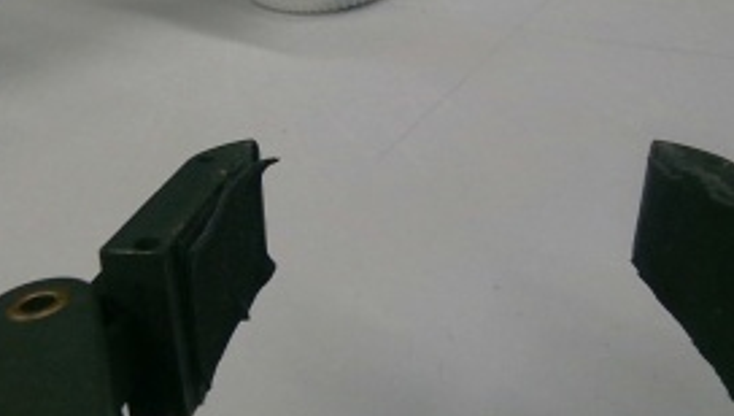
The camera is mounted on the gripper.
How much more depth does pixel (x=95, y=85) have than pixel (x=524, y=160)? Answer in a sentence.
Along the optical axis, pixel (x=95, y=85) lies beyond pixel (x=524, y=160) by 12.4 centimeters.
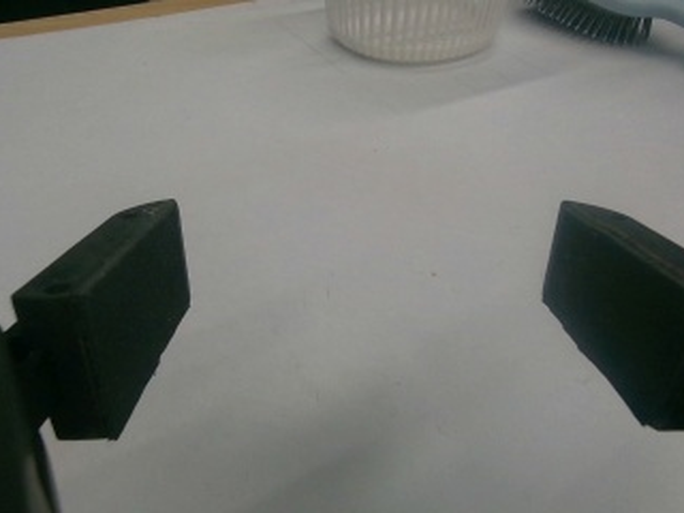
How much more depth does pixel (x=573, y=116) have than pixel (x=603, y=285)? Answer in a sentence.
Along the optical axis, pixel (x=573, y=116) lies beyond pixel (x=603, y=285) by 18.6 centimeters.
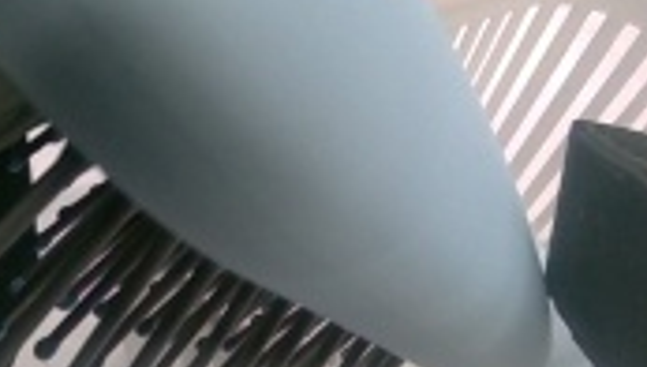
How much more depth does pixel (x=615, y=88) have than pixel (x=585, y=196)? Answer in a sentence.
Along the optical axis, pixel (x=615, y=88) lies beyond pixel (x=585, y=196) by 9.9 centimeters.
